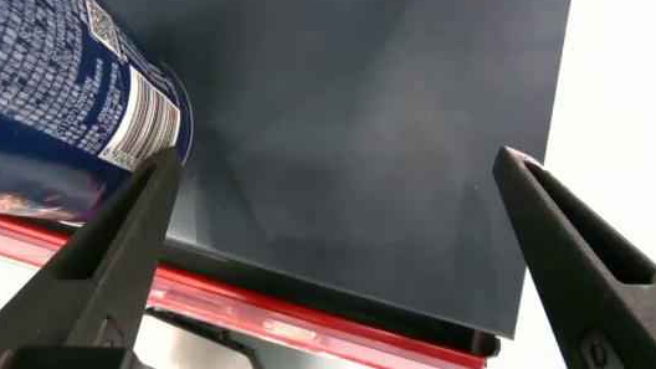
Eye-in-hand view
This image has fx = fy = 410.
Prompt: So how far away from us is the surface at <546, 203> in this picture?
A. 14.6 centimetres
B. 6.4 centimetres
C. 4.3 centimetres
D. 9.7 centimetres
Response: D.

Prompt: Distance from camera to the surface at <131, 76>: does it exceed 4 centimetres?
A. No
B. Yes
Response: B.

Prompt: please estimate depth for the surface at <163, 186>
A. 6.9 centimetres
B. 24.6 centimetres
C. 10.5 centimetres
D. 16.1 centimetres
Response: C.

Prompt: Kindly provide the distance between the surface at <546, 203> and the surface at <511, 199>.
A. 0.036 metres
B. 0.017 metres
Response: B.

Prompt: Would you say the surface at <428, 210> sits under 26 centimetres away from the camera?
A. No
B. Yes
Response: B.

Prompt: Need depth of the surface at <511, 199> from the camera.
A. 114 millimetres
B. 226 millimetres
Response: A.

